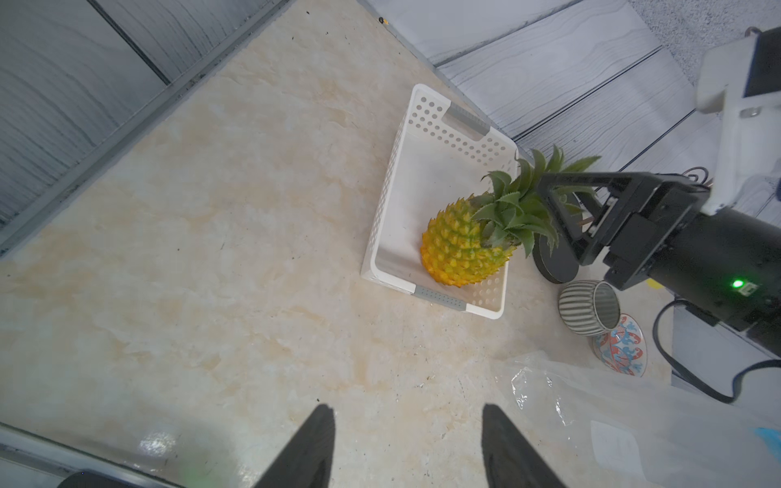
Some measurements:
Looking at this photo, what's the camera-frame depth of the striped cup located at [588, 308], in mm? It's about 490 mm away.
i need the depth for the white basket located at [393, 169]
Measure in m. Somewhere near 0.359 m.
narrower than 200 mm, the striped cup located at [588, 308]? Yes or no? Yes.
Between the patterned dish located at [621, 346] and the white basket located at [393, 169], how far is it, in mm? ~547 mm
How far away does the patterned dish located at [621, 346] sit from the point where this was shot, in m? About 0.536 m.
